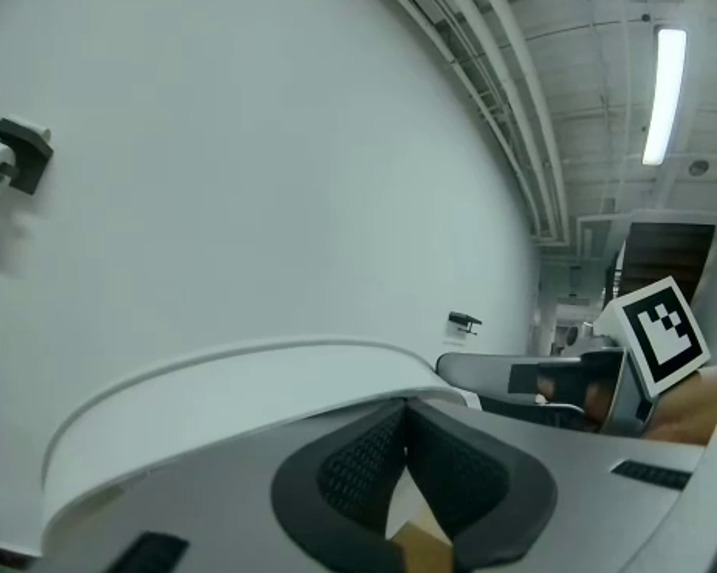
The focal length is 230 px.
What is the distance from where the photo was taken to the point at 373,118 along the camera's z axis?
2.569 feet

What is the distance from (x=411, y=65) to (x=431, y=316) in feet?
4.19

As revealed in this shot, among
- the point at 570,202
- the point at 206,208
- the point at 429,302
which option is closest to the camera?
the point at 206,208

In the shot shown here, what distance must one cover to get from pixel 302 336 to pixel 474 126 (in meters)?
1.75

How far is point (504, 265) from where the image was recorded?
1814 millimetres

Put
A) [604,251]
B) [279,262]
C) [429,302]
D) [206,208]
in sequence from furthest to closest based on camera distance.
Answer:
[604,251] > [429,302] > [279,262] > [206,208]

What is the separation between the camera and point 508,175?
6.061 feet

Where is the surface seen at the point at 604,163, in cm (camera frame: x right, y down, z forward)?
(230.4, -121.6, 134.3)

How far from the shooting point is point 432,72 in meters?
1.00

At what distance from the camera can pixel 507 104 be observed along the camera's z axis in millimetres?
1184

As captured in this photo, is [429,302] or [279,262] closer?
[279,262]

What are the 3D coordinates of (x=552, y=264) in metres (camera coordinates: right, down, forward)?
(3.247, -0.383, 3.145)

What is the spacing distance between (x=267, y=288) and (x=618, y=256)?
14.418ft

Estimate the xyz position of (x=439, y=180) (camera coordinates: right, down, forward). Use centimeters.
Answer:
(39.3, -54.1, 107.4)

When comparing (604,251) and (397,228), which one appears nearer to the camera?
(397,228)

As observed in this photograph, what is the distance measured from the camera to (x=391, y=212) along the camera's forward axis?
2.868 feet

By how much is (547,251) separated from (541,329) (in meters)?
1.37

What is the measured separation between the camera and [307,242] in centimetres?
66.8

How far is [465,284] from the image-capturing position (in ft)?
4.32

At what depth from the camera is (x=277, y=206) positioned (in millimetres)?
605

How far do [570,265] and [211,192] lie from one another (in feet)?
14.84

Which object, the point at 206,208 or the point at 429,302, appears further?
the point at 429,302

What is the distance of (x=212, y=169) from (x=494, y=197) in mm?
1854
